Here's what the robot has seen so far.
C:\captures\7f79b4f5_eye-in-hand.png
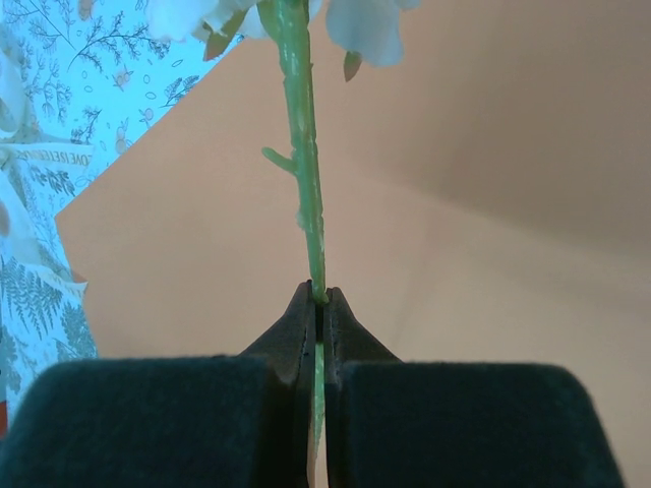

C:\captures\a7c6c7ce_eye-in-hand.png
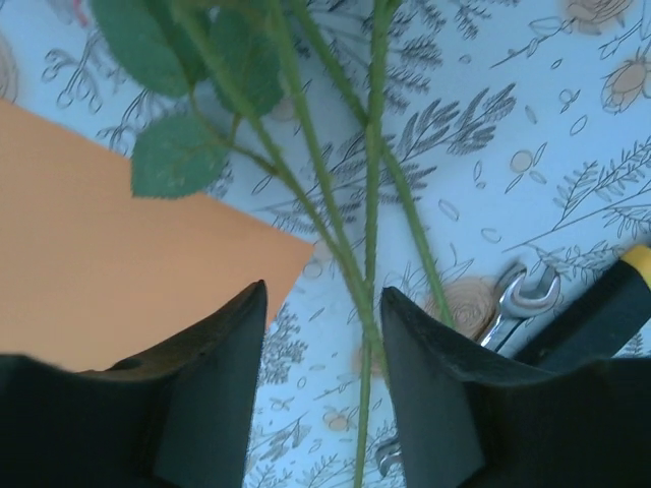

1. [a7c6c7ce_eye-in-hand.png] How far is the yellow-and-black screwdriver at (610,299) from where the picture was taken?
about 186 mm
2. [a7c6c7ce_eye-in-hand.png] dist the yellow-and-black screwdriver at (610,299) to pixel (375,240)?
about 117 mm
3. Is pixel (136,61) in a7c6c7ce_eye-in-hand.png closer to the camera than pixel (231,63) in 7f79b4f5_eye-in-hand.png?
yep
